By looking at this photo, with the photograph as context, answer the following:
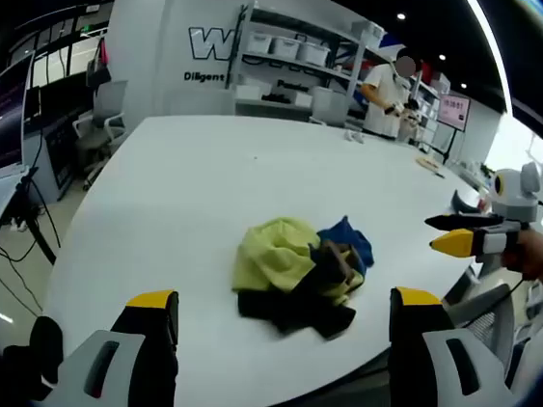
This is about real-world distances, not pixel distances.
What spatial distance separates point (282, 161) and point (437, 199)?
717mm

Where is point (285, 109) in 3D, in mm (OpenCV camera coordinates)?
(194, -1302, 2619)

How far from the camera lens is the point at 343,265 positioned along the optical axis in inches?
8.89

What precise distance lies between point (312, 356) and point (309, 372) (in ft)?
0.08

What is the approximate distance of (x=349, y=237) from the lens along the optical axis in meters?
0.36

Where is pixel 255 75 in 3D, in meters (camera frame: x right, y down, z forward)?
(-0.233, -1.720, 2.367)

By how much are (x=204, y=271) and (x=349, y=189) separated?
0.46m

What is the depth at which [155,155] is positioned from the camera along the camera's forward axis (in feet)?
1.78

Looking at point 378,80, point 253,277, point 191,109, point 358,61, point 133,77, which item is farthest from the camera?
point 358,61

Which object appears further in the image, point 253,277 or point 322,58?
point 322,58

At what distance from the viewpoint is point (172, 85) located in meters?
2.04

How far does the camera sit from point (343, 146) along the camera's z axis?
959 mm

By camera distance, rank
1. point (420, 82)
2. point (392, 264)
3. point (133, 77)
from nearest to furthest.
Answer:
point (392, 264)
point (133, 77)
point (420, 82)

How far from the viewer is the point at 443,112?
5.389ft

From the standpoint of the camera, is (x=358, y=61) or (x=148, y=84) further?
(x=358, y=61)

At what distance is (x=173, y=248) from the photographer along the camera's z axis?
29.8 cm

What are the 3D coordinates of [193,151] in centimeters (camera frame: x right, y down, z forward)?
(-24.6, -16.1, 59.6)

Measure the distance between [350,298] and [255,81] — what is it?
8.022 ft

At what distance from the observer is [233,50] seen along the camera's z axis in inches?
80.63

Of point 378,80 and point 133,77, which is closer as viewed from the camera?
point 378,80

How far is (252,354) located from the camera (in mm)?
193

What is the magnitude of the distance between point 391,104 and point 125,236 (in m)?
1.80

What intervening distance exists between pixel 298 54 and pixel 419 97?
8.953ft
